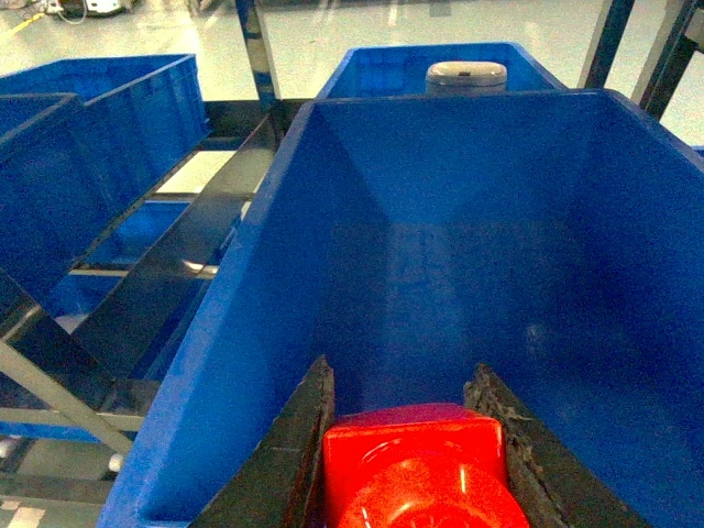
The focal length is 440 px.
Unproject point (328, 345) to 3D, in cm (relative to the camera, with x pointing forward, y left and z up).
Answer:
(44.3, 3.2, -7.2)

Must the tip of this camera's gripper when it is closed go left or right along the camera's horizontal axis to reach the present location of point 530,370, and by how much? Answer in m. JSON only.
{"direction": "right", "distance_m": 0.150}

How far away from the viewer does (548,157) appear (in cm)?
54.1

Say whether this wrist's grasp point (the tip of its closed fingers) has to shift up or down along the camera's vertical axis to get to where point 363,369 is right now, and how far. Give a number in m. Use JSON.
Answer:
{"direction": "down", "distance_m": 0.068}

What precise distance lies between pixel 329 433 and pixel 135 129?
0.784 m

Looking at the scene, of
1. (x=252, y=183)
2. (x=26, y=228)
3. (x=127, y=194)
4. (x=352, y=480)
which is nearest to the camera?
(x=352, y=480)

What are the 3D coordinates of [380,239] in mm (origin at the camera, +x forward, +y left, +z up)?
(581, -26, 46)

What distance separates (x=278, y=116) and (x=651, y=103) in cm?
74.2

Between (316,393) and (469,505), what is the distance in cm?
3.2

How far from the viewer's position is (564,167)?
1.792 ft

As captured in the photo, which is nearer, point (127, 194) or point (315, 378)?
point (315, 378)

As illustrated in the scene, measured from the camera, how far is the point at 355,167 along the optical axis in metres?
0.564

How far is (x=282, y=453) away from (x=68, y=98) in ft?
2.082

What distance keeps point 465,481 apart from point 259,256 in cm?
24.4

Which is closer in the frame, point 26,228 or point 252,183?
point 26,228

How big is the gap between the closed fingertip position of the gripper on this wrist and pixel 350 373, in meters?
0.323

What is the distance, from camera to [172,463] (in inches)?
6.96

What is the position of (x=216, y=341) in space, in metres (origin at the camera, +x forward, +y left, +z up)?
(0.224, 0.074, -0.035)

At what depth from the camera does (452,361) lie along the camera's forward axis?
0.421 m

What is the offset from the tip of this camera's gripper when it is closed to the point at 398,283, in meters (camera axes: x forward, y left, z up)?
(0.410, -0.035, 0.012)

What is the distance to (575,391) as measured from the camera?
388 millimetres

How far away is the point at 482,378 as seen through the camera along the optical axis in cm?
9.6

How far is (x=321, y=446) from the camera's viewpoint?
0.258ft

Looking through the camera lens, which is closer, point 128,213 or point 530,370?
point 530,370

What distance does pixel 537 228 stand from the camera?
1.906 feet

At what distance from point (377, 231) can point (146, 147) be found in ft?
1.481

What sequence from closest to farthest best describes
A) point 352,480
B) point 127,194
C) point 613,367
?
point 352,480
point 613,367
point 127,194
